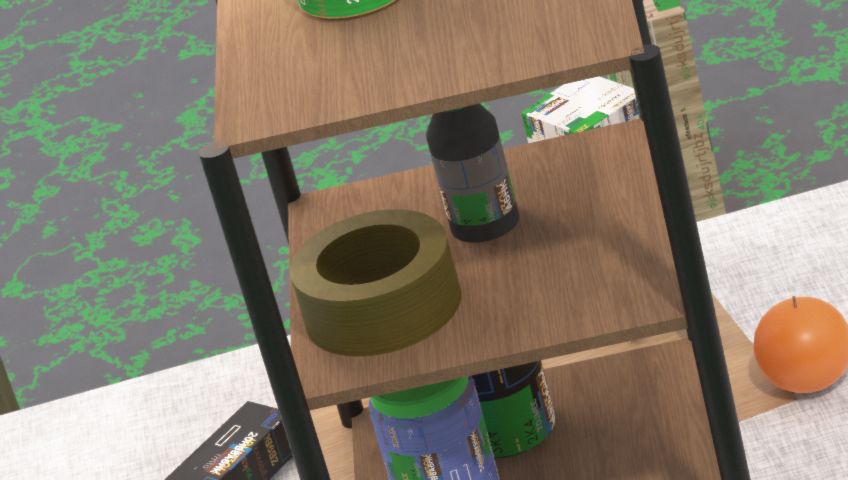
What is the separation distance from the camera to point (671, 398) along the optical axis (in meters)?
2.298

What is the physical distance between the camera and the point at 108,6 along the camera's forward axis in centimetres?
522.3

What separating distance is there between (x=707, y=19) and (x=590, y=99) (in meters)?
2.388

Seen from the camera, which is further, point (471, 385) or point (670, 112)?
point (471, 385)

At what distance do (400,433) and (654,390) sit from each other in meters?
0.266

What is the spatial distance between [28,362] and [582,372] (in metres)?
2.049

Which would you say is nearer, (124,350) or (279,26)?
(279,26)

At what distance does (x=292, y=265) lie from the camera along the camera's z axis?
2.095m

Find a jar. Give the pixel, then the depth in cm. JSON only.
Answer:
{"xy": [434, 433], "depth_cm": 213.3}

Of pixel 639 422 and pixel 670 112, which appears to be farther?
pixel 639 422

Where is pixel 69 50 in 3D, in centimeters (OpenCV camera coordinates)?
(-61.7, -33.0, 511.0)

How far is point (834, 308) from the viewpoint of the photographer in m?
2.265

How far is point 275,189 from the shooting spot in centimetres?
226.3

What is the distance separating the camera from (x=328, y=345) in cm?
207.5

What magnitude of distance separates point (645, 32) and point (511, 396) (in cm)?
29.6

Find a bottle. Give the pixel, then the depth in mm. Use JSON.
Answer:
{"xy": [472, 173], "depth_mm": 2125}

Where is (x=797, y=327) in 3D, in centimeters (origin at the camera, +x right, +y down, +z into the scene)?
(28.5, 6.7, 224.2)

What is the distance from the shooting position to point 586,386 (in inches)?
92.02

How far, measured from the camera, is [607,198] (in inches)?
85.33
